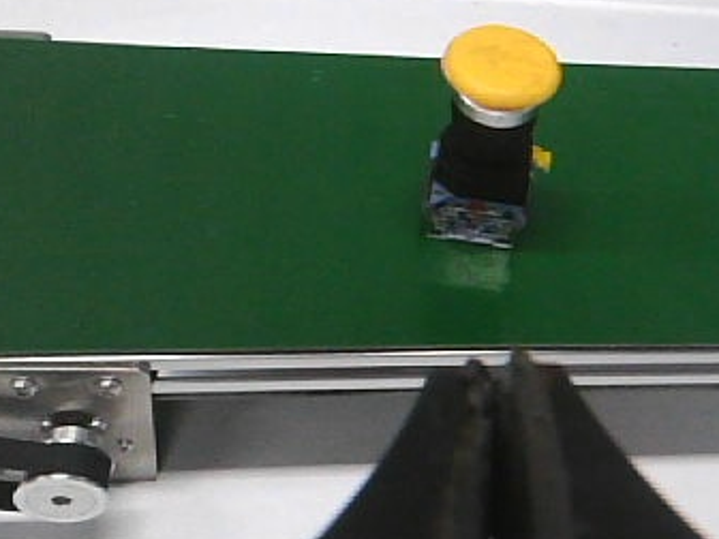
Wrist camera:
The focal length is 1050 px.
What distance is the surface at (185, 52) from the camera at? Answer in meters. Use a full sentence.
The distance from the camera to the surface at (185, 52) is 0.43 meters.
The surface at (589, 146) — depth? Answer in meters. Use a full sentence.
The surface at (589, 146) appears at a camera distance of 0.41 meters.
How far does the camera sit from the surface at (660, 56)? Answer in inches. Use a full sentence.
The surface at (660, 56) has a depth from the camera of 22 inches.
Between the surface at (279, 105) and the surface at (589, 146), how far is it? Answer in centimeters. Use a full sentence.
Between the surface at (589, 146) and the surface at (279, 105), the distance is 12 centimeters.
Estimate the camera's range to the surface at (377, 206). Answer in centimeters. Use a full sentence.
From where the picture was taken, the surface at (377, 206) is about 38 centimeters away.
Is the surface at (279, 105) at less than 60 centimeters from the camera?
Yes.
